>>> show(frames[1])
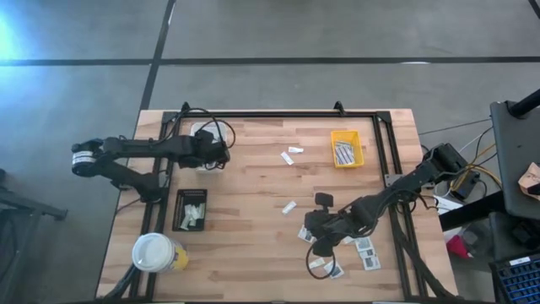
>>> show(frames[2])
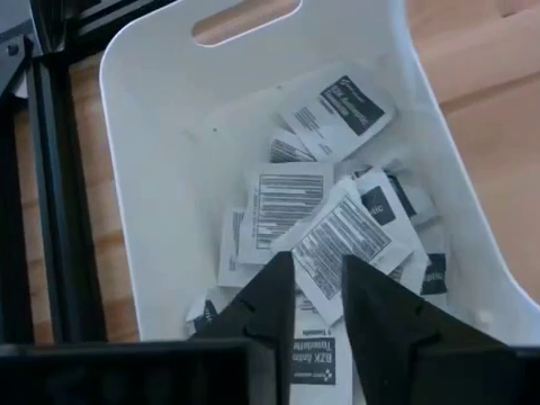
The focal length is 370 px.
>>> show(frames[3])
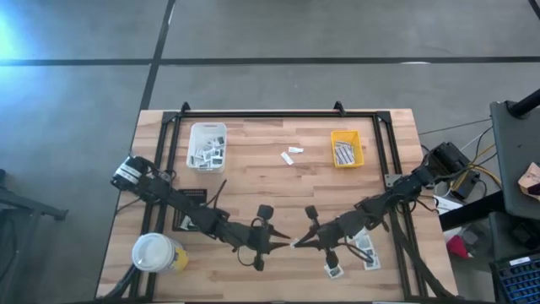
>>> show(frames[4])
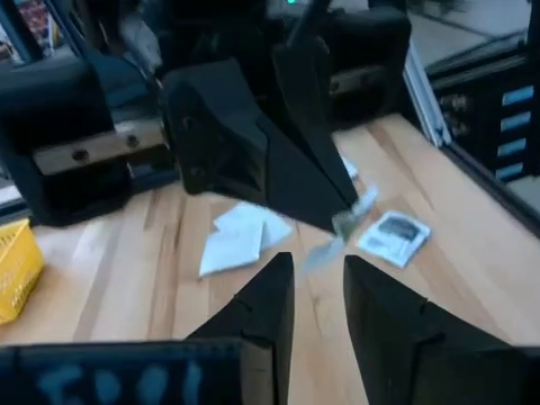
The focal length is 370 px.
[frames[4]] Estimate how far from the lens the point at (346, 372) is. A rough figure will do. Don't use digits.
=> Twenty-four centimetres
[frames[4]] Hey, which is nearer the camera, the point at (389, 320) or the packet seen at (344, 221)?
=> The point at (389, 320)
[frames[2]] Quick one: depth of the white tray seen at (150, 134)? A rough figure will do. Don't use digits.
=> Nineteen centimetres
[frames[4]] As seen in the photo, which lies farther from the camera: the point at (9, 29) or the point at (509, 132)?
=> The point at (9, 29)
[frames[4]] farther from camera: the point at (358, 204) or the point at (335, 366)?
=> The point at (335, 366)
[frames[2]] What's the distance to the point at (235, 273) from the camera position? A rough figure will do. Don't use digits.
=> Twenty centimetres
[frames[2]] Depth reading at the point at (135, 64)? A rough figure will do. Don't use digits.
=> Eighteen centimetres
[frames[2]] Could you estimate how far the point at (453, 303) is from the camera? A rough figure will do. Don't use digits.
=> Eighteen centimetres
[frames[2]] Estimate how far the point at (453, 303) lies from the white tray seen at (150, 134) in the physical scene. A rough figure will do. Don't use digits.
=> Eighteen centimetres
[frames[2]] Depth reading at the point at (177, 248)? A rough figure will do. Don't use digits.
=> Eighteen centimetres
